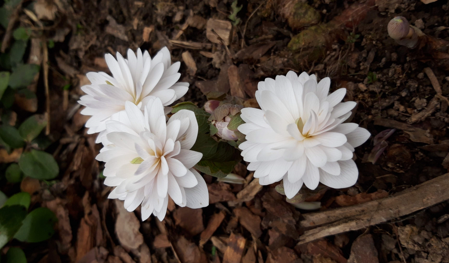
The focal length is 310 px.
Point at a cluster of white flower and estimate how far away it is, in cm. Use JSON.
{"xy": [166, 144], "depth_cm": 12.0}
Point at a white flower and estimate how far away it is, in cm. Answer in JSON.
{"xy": [301, 134], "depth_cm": 11.5}
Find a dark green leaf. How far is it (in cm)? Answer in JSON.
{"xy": [216, 167], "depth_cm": 14.9}
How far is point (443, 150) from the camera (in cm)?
14.4
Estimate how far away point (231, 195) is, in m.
0.180
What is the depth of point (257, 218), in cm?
17.3
